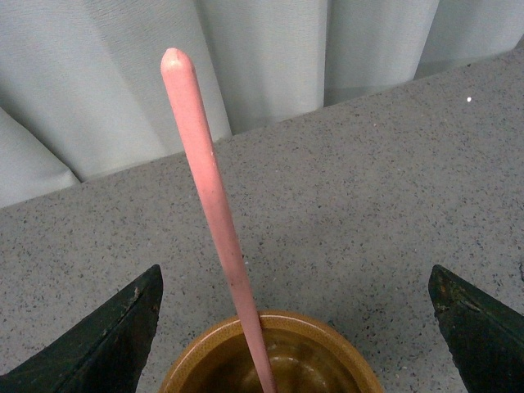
Centering the claw on the salmon-pink chopstick means moving it 27 mm to the left and 58 mm up.
From the lens, the salmon-pink chopstick is about 73 mm away.
